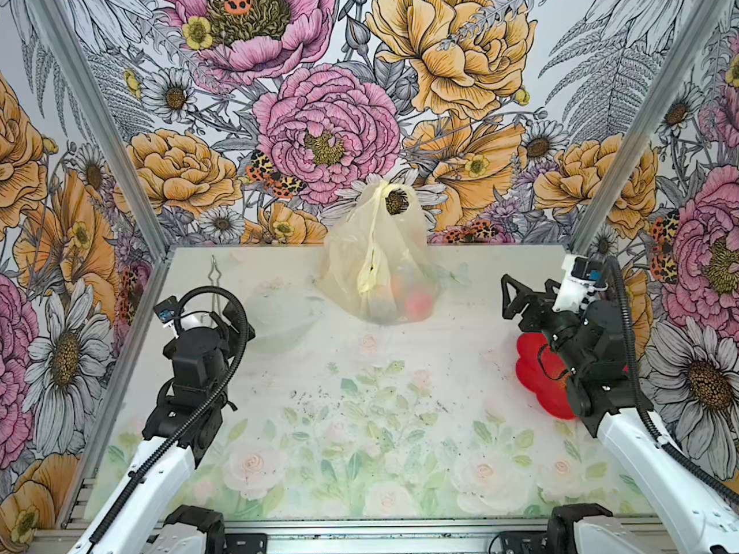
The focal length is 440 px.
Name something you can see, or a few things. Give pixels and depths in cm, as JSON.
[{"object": "translucent yellowish plastic bag", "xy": [378, 264], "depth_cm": 93.1}]
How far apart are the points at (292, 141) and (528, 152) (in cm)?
56.8
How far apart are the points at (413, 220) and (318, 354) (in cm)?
37.6
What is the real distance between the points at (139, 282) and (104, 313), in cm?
18.4
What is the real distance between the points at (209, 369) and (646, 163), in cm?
103.3
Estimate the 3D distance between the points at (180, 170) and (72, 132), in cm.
24.4
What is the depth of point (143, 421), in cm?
91.6
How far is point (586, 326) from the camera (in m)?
0.598
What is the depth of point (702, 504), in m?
0.448
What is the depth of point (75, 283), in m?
0.898
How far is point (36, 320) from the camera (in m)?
0.786
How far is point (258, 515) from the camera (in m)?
0.801
